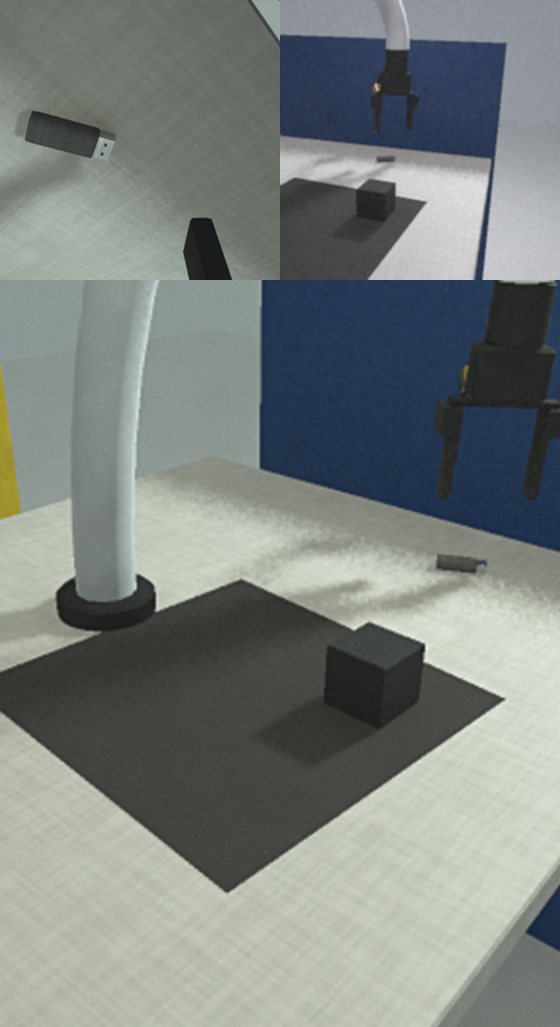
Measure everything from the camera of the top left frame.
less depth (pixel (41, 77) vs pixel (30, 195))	Pixel (41, 77)
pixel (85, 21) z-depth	148 mm
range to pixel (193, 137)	193 mm
